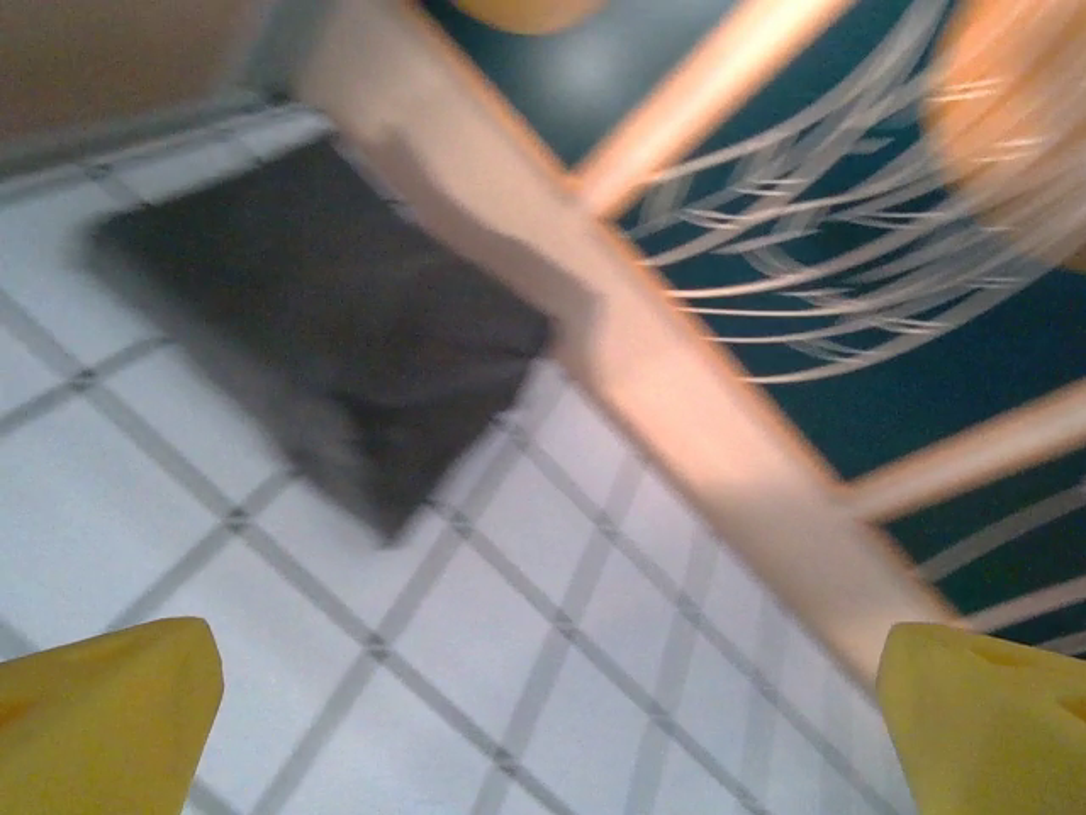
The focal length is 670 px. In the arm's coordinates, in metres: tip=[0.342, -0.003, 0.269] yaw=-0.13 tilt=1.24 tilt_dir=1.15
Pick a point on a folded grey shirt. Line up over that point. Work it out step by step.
Folded grey shirt: at (340, 323)
Spot straight below the gripper: below the image
Error right in the image ~ 0.024 m
Error up in the image ~ 0.249 m
Image right, in the arm's axes = (cos(yaw), sin(yaw)) = (cos(-0.13), sin(-0.13)) = (0.992, -0.130)
Image up, in the arm's axes = (-sin(yaw), cos(yaw)) = (0.130, 0.992)
Move = error right * image right + error up * image up = 0.024 * (0.992, -0.130) + 0.249 * (0.130, 0.992) = (0.056, 0.244) m
Target = tip + move = (0.342, -0.003) + (0.056, 0.244) = (0.398, 0.241) m
Distance to move = sqrt(0.056**2 + 0.244**2) = 0.250 m
Already lined up (within 0.02 m)? 0.250 >= 0.02, so no
